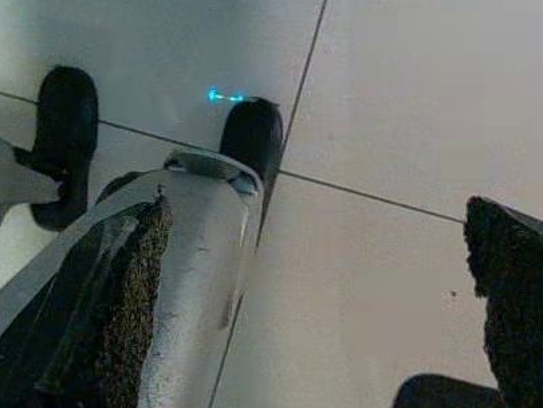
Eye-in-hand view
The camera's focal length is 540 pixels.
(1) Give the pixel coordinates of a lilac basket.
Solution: There isn't a lilac basket in this view.
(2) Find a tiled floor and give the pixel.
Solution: (x=483, y=40)
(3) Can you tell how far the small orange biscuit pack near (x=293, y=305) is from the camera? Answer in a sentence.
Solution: The camera can't see the small orange biscuit pack from here.
